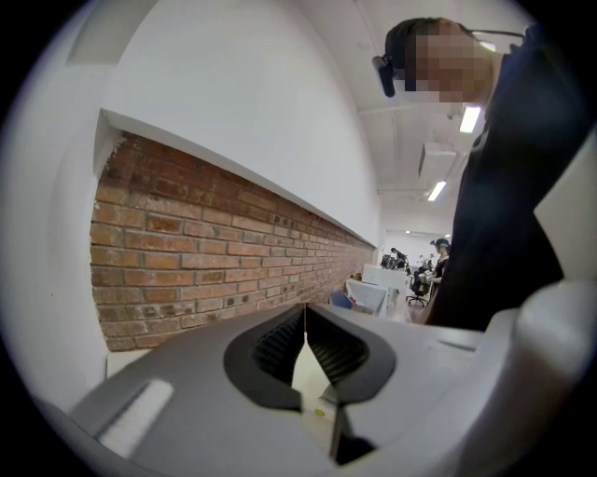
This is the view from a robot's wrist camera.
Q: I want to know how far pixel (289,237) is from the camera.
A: approximately 85.7 cm
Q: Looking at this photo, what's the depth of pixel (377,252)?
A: approximately 438.6 cm
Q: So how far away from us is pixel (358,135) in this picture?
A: approximately 154.5 cm
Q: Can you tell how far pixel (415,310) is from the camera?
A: approximately 271.1 cm
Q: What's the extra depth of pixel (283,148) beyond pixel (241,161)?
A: approximately 13.9 cm
